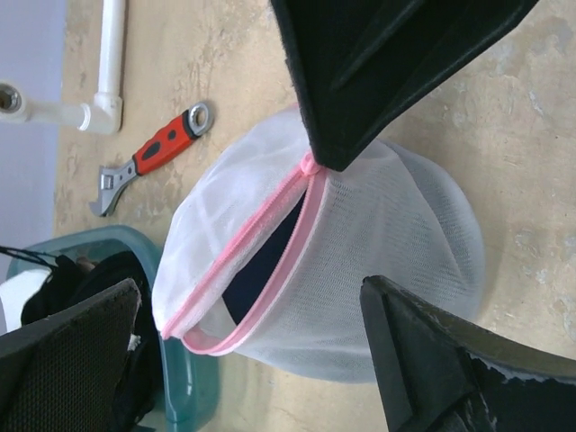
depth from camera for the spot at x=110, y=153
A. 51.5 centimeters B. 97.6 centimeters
A.
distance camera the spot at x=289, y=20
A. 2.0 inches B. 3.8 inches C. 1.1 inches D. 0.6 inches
B.
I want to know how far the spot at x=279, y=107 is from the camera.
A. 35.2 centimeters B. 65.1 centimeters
A.
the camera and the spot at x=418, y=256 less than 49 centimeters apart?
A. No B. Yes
B.
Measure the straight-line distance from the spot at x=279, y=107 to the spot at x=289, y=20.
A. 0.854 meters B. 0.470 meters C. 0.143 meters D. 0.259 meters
D.
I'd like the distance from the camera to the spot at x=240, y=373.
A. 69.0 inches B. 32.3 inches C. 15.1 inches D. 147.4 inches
C.
